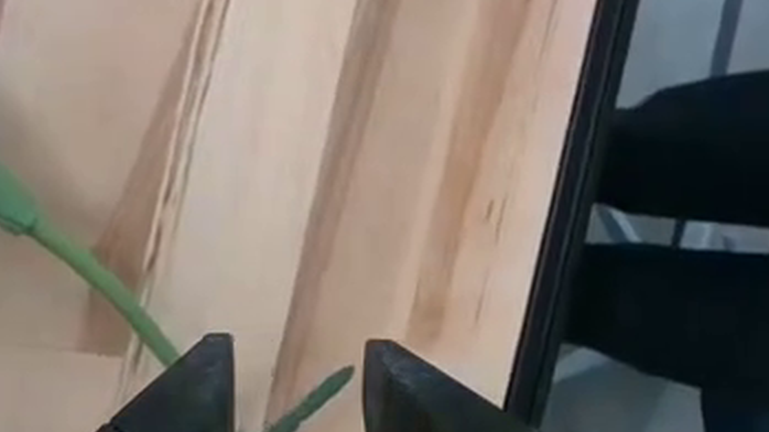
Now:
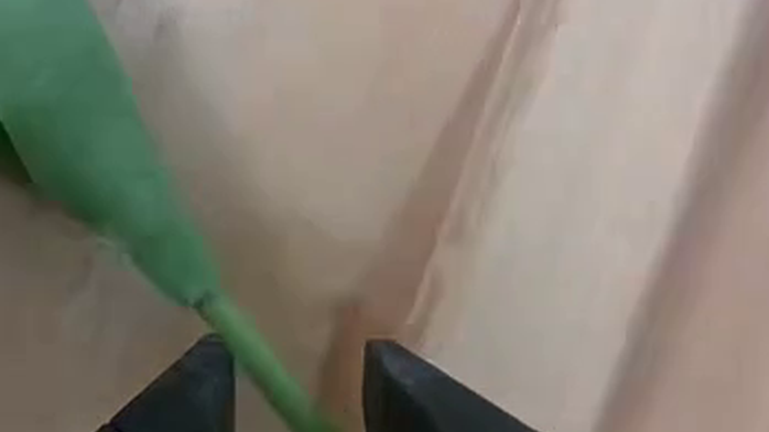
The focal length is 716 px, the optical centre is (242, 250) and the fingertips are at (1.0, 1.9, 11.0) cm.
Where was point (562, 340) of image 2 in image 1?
[255, 259]
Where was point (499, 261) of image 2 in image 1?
[200, 211]
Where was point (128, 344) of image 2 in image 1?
out of view
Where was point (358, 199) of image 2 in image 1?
[102, 169]
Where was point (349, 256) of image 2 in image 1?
[97, 217]
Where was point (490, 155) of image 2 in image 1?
[185, 140]
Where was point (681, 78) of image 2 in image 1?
[313, 73]
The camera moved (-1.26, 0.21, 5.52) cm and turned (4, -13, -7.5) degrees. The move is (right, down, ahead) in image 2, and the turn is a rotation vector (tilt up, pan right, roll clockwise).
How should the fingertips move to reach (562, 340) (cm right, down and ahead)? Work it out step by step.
Same point in image 1: (255, 259)
Lens distortion: small
Without the rotation = (255, 259) rotated by (-4, 13, 7.5) degrees = (416, 323)
Shift in x = 416 - 562 = -146 px
Pixels from centre = 416 - 242 = 174 px
Depth = (focal length * move right - pixels from centre * move ahead) / shift = (716 * (-1.26) - 174 * 5.52) / (-146) = (-902.16 - 960.48) / (-146) = -1862.64 / (-146) = 12.8 cm
Right of the camera = (x - centre x) * depth / focal length = (562 - 242) * 12.8 / 716 = 5.7 cm
Down from the camera = (y - centre y) * depth / focal length = (340 - 250) * 12.8 / 716 = 1.6 cm
From the fingertips = (right, down, depth) - fingertips = (5.7, 1.6, 12.8) - (1.0, 1.9, 11.0) = (4.7, -0.3, 1.8) cm
Would the fingertips close on that exact spot? no
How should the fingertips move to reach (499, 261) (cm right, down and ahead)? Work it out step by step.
Same point in image 1: (200, 211)
Lens distortion: small
Without the rotation = (200, 211) rotated by (-4, 13, 7.5) degrees = (365, 266)
Shift in x = 365 - 499 = -134 px
Pixels from centre = 365 - 242 = 123 px
Depth = (focal length * move right - pixels from centre * move ahead) / shift = (716 * (-1.26) - 123 * 5.52) / (-134) = (-902.16 - 678.96) / (-134) = -1581.12 / (-134) = 11.8 cm
Right of the camera = (x - centre x) * depth / focal length = (499 - 242) * 11.8 / 716 = 4.2 cm
Down from the camera = (y - centre y) * depth / focal length = (261 - 250) * 11.8 / 716 = 0.2 cm
From the fingertips = (right, down, depth) - fingertips = (4.2, 0.2, 11.8) - (1.0, 1.9, 11.0) = (3.2, -1.7, 0.8) cm
Would the fingertips close on that exact spot? maybe
